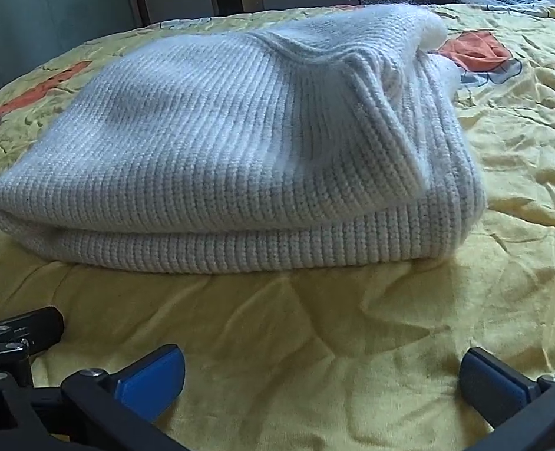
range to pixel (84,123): 23.1 cm.
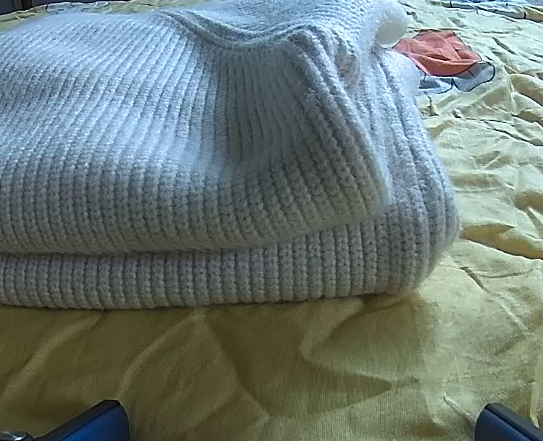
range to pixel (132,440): 13.8 cm.
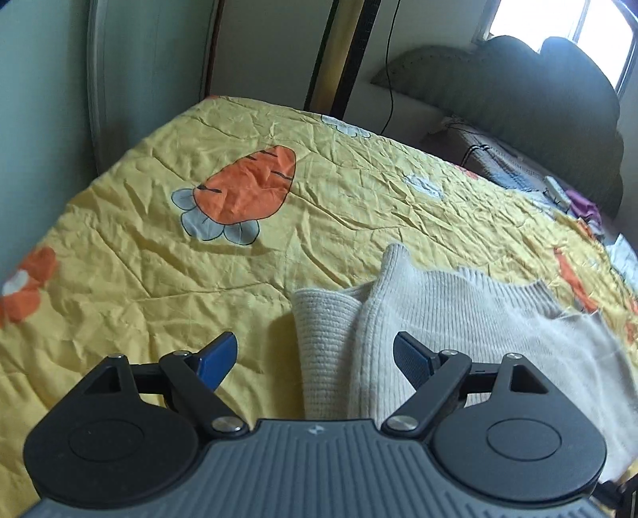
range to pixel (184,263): 22.0 cm.
